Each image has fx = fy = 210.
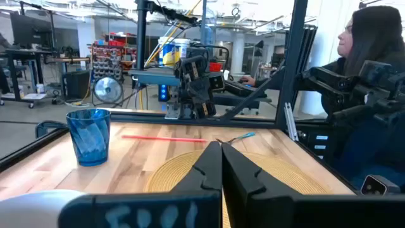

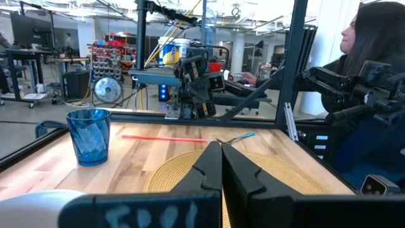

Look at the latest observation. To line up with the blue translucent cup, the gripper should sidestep left.
